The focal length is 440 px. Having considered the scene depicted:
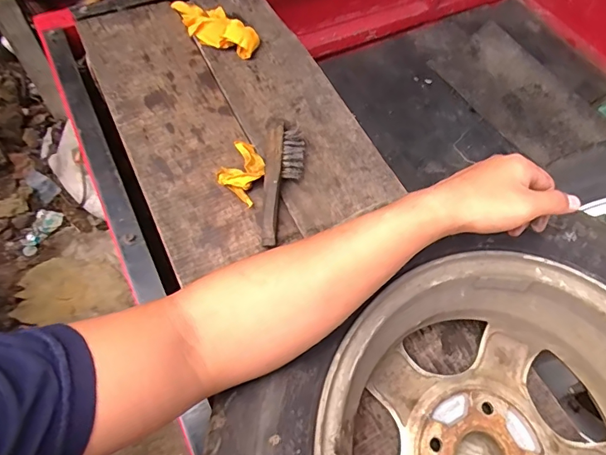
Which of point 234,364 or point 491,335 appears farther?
point 491,335

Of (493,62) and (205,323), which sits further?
(493,62)

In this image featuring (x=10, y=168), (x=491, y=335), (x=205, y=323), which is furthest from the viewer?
(x=10, y=168)

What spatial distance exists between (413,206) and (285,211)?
293 millimetres

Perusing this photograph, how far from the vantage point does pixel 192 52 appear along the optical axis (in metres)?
0.746

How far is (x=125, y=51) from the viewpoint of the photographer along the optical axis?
72.9cm

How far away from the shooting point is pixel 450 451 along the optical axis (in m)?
0.448

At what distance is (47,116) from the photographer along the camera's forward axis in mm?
1538

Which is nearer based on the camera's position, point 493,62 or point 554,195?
point 554,195

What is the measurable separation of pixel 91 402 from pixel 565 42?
4.982 ft

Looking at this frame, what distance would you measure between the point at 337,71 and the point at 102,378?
1.035 metres

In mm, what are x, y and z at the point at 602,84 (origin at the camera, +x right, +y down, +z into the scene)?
(849, -405, 1172)

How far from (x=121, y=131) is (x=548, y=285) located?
0.600 meters

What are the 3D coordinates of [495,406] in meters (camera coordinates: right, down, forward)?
(0.210, 0.193, 0.470)

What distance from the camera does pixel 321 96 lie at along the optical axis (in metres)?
0.714

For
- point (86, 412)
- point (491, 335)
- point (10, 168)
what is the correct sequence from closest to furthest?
point (86, 412), point (491, 335), point (10, 168)

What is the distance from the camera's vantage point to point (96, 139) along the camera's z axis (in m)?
0.737

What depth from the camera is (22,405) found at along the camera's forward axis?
24.4 centimetres

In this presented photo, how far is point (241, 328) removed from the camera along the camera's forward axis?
1.075ft

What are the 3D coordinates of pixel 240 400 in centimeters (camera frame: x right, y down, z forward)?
(-4.9, 13.5, 35.4)

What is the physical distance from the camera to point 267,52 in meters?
0.751

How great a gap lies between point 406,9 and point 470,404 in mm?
1163
